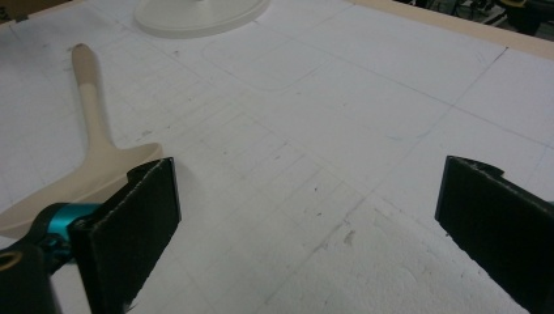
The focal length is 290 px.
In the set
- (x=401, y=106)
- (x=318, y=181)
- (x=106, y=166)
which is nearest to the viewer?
(x=318, y=181)

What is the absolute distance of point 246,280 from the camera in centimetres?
16.4

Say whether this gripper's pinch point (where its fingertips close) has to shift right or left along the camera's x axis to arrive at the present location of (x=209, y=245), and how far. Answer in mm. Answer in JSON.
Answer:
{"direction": "left", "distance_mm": 51}

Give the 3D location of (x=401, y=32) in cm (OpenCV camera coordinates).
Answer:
(15.0, -14.9, 33.9)

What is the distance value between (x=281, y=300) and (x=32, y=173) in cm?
23.3

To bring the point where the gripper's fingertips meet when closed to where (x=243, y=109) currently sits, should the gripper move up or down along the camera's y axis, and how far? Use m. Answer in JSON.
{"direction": "up", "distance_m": 0.051}

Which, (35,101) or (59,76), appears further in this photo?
(59,76)

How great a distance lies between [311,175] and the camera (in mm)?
210

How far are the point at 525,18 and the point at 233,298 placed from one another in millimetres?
1228

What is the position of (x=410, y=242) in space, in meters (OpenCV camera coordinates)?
(0.081, 0.052, 0.170)

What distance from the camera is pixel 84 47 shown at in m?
0.369

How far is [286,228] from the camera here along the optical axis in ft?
0.602

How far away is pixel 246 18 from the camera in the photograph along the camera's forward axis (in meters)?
0.389

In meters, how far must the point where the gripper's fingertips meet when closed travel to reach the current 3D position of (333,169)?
0.105

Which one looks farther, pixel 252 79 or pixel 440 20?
pixel 440 20

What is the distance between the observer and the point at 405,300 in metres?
0.150

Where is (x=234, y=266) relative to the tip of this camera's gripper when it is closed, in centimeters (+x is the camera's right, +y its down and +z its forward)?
(-3.4, 5.9, 5.8)

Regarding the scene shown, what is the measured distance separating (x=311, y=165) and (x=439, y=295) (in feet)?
0.367

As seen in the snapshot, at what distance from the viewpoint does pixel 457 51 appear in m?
0.301

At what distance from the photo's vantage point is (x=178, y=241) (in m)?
0.184

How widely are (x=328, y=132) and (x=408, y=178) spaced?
7.1 centimetres

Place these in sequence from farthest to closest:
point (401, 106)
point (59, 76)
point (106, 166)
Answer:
point (59, 76) > point (401, 106) > point (106, 166)

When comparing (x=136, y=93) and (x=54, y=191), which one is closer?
(x=54, y=191)

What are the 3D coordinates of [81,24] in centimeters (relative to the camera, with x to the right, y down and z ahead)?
(-30.6, -20.8, 44.3)

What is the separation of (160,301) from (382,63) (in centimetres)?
28.8

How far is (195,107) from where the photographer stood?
27.6 centimetres

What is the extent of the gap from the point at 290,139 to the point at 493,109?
0.174 meters
